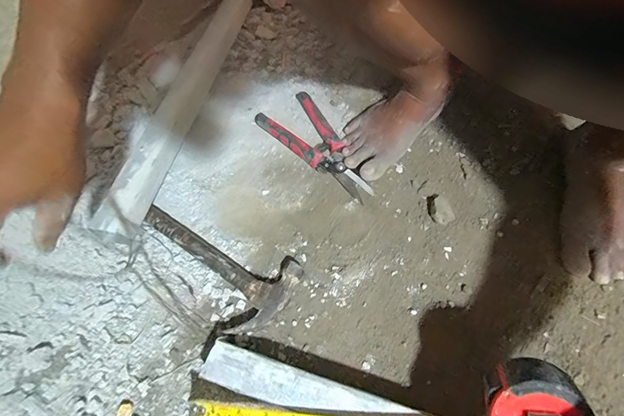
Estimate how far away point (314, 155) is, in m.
0.471
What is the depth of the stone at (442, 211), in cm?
44.3
